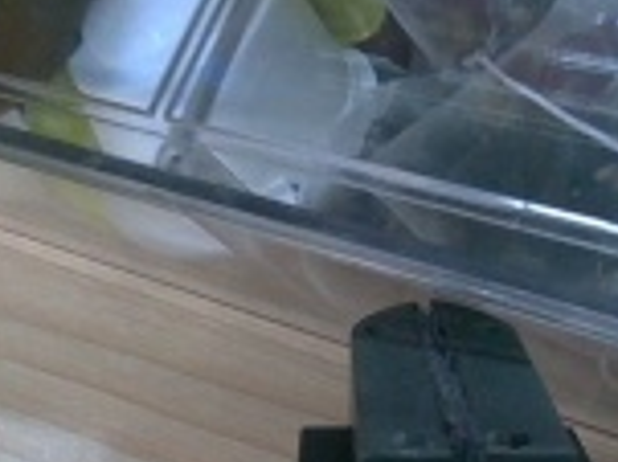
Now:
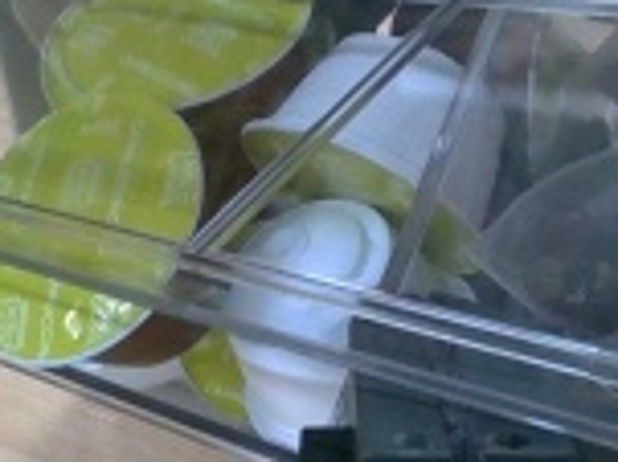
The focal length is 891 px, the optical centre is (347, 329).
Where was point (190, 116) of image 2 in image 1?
out of view
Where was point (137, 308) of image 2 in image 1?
out of view
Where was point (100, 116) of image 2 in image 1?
out of view
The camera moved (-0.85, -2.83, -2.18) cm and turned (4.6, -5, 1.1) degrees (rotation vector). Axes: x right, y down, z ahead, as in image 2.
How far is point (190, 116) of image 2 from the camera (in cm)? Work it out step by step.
In image 1: out of view, so can't triangulate
Depth by eye ≈ 16.5 cm
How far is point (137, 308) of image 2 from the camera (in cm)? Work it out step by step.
In image 1: out of view, so can't triangulate
Depth by eye ≈ 14.7 cm
